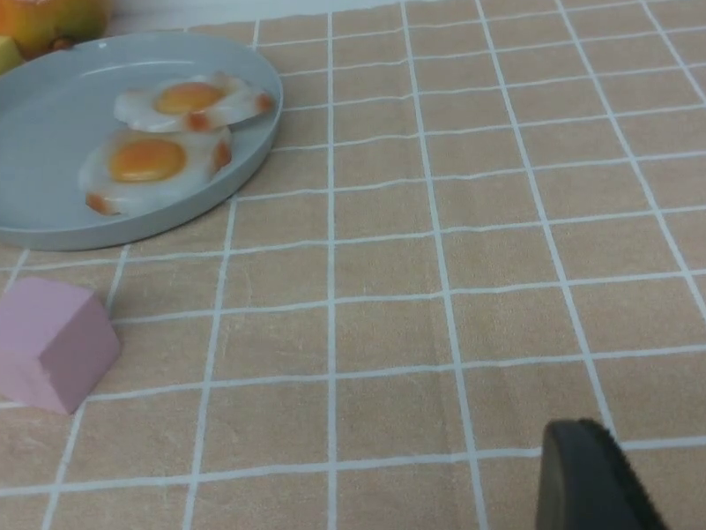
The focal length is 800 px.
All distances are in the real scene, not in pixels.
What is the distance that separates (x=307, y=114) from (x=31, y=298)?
19.9 centimetres

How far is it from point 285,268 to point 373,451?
0.105m

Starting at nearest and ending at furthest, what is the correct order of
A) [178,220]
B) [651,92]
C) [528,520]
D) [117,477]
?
[528,520] < [117,477] < [178,220] < [651,92]

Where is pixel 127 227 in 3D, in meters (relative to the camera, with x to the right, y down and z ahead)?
(-0.102, -0.017, 0.361)

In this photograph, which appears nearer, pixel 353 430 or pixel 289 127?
pixel 353 430

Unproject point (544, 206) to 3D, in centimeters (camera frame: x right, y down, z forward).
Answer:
(8.7, -2.6, 36.5)

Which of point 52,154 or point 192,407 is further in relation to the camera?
point 52,154

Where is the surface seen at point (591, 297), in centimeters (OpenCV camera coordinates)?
(9.5, 1.3, 32.0)

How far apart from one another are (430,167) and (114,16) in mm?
292

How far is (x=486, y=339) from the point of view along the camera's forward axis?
0.309 m

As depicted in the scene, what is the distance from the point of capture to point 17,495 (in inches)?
10.86

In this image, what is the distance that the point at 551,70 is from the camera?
17.85 inches

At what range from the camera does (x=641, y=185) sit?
0.369 metres

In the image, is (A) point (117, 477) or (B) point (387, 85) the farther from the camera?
(B) point (387, 85)

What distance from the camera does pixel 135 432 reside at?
29.1 centimetres

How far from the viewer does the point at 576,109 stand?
0.423 m

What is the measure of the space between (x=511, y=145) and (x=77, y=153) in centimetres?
22.9

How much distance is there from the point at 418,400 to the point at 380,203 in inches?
4.72

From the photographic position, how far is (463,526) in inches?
9.88

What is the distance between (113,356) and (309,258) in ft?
0.307

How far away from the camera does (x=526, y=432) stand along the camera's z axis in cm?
27.5

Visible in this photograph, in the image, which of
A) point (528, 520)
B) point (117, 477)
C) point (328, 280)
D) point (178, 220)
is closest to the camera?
point (528, 520)

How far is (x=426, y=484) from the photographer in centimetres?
26.3
